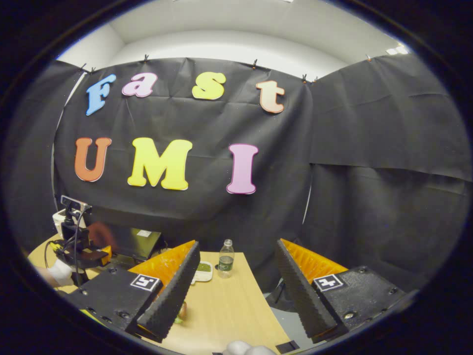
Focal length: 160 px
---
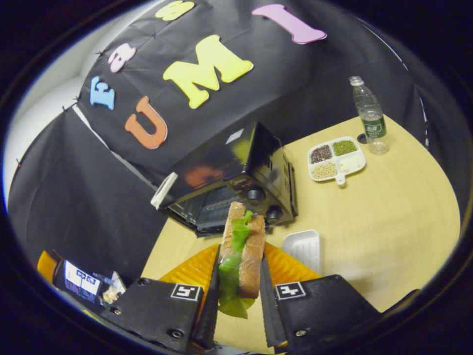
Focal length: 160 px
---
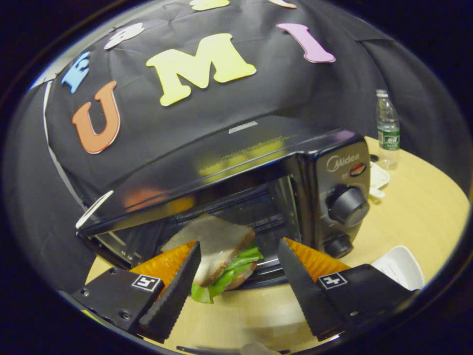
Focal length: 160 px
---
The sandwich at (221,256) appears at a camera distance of 17.6 centimeters.
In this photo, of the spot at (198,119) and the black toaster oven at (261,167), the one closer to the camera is the black toaster oven at (261,167).
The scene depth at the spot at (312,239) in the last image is 13.3 centimeters.
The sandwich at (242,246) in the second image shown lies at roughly 11.2 centimeters from the camera.
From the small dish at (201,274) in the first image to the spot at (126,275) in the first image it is 62.0 centimeters.
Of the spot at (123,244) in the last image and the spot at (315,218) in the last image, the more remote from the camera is the spot at (123,244) in the last image.
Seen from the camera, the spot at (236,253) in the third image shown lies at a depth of 18.3 centimeters.
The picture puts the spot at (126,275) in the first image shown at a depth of 6.1 centimeters.
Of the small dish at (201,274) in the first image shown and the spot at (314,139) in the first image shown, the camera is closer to the small dish at (201,274) in the first image shown.
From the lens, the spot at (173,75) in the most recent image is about 40.7 centimeters away.
